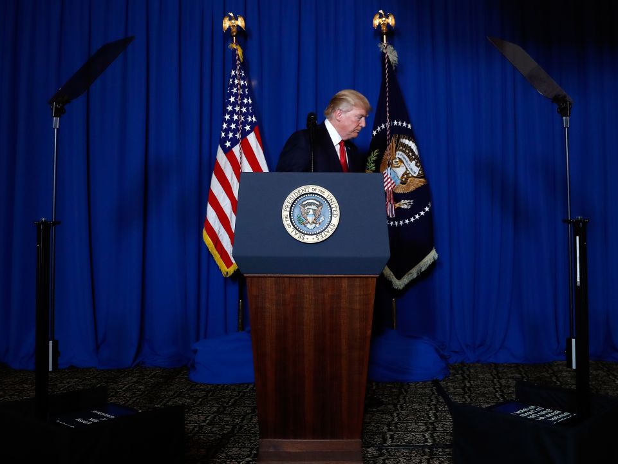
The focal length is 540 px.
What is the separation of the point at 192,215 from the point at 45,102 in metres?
1.35

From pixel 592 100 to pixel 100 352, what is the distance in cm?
404

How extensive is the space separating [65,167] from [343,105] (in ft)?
7.46

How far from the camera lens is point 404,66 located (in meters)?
3.97

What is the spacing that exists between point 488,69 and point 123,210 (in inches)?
113

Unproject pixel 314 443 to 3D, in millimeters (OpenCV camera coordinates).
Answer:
(19, 751, 1911)

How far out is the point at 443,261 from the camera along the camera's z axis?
3933 millimetres

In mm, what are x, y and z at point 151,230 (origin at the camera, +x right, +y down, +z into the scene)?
(-1127, -11, 3826)

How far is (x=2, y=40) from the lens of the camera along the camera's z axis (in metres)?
3.89

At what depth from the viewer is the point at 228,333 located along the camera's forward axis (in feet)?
12.3

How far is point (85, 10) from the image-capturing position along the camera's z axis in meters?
3.89

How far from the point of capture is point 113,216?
12.5 ft

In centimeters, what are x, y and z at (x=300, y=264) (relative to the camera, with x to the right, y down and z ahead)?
(-3, 11, 184)

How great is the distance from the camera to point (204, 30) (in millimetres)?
3888

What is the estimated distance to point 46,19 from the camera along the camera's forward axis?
390cm

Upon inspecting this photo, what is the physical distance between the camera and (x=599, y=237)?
4.01 metres

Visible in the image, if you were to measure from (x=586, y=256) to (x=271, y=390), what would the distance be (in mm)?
1167

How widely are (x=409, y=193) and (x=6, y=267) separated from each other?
2923 mm
